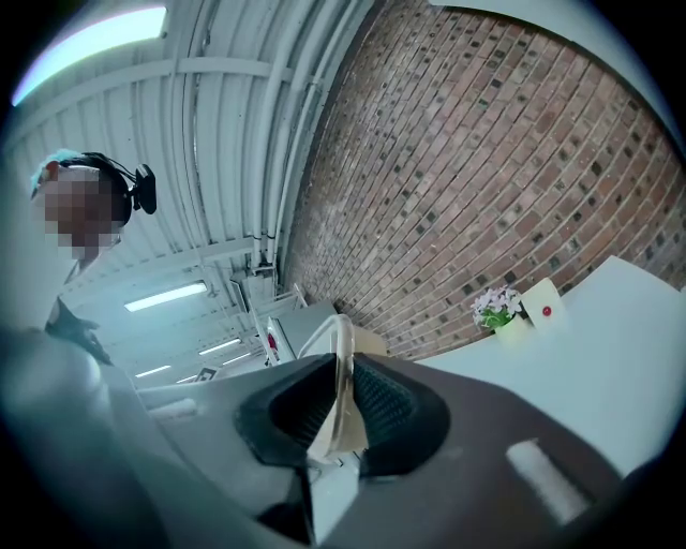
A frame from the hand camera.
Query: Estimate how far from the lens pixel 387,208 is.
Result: 815 mm
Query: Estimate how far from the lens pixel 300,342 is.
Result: 1114 mm
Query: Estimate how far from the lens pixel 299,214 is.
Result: 1631 mm
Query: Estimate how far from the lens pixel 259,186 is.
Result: 1218 mm
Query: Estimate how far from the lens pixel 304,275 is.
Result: 1893 mm
